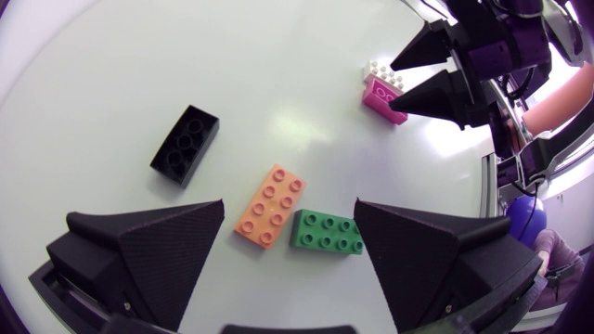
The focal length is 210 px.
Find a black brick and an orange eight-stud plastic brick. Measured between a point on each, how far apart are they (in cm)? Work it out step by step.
Black brick: at (187, 143), depth ≈ 16.1 cm
Orange eight-stud plastic brick: at (270, 204), depth ≈ 15.9 cm
Gap in the image plane ≈ 8.5 cm
Depth gap = 16.1 − 15.9 = 0.2 cm
Distance = √(gap in the image plane² + depth gap²) = √(8.5² + 0.2²) = 8.5 cm
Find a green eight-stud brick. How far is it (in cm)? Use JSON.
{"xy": [327, 230], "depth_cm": 16.2}
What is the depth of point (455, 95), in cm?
11.9
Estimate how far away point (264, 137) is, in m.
0.20
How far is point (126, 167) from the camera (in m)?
0.15
